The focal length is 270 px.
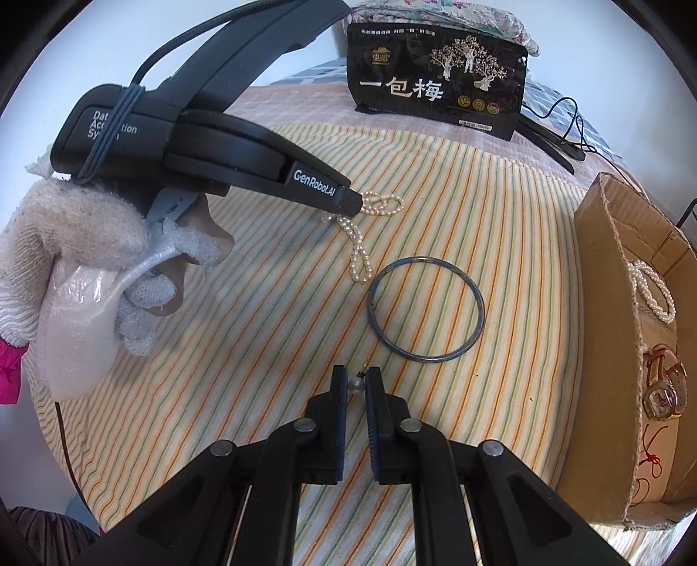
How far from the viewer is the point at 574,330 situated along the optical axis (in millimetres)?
134

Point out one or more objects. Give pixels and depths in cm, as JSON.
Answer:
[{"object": "grey bead", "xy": [356, 385], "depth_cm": 12.9}]

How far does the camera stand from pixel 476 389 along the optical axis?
127mm

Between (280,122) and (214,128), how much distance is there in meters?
0.339

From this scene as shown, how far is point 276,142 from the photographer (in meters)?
0.067

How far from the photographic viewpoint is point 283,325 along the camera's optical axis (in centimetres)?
15.4

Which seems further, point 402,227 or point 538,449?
point 402,227

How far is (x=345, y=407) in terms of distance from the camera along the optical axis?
0.089m

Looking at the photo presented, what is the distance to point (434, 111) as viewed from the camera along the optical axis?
0.909 feet

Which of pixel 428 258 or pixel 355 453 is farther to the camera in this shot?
pixel 428 258

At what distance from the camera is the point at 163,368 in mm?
144

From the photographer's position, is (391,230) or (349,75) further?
(349,75)

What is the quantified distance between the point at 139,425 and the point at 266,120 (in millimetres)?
412

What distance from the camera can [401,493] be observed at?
0.104 metres

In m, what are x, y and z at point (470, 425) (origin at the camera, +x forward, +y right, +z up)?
(0.118, 0.062, -0.063)

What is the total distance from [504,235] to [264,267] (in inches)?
7.00

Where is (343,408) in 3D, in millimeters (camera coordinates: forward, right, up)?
(87, -2, -36)

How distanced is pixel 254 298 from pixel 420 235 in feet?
0.394
